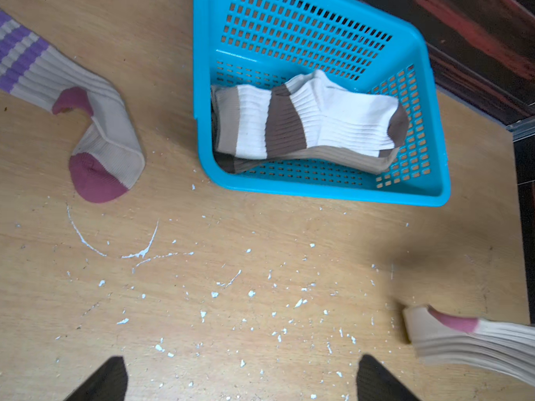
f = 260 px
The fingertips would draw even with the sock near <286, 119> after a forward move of 12 inches.
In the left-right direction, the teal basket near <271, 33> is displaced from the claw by 2 inches to the right.
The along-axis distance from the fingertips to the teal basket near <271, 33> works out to 15 inches.
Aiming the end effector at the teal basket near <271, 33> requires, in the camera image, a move up.
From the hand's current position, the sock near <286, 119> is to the right.
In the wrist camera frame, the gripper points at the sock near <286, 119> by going up.
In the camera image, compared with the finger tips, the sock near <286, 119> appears higher.
